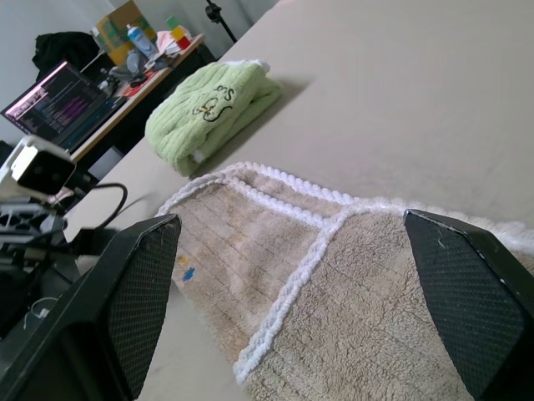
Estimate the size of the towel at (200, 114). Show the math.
Real size ≈ 15.9 cm
Edges: (156, 154), (263, 61)
Size in pixels = √((263 − 156)² + (154 − 61)²) = 142 px
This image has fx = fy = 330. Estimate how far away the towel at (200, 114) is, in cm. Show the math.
Distance from the camera = focal length × real size / size in pixels = 330 × 15.9 / 142 = 37.0 cm
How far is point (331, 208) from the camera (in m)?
0.217
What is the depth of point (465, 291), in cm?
7.1
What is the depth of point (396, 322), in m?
0.146
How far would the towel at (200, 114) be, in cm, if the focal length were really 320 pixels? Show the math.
Distance from the camera = focal length × real size / size in pixels = 320 × 15.9 / 142 = 35.8 cm
